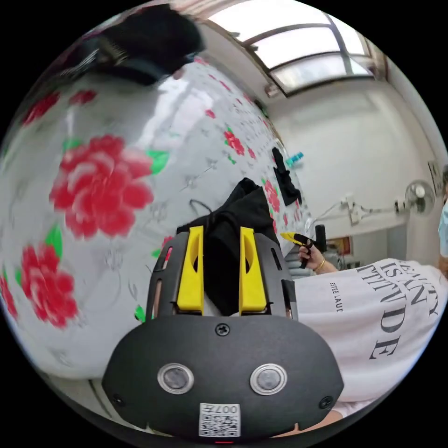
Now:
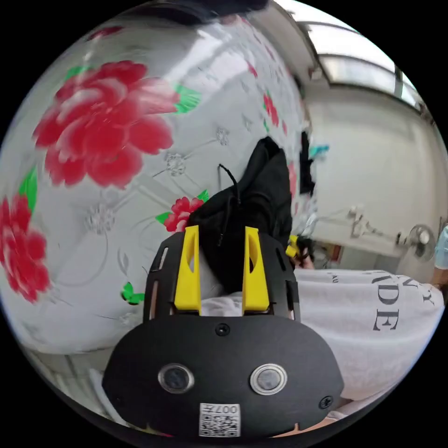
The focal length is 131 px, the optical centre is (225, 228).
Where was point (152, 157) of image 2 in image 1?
[142, 211]
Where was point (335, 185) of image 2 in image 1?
[319, 185]
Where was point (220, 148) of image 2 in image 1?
[191, 191]
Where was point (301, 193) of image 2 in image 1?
[286, 204]
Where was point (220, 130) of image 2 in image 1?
[188, 178]
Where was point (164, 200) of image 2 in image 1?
[156, 241]
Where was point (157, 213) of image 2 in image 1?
[153, 250]
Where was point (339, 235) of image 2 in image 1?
[341, 228]
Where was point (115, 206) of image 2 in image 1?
[122, 249]
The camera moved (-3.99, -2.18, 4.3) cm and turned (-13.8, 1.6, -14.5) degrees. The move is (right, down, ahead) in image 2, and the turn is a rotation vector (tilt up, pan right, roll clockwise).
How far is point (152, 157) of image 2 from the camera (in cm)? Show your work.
Match in image 1: (142, 211)
Lens distortion: too large to triangulate
Estimated depth: about 12.3 cm
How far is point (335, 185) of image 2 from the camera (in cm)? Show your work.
Match in image 1: (319, 185)
Lens distortion: too large to triangulate
Estimated depth: about 105.1 cm
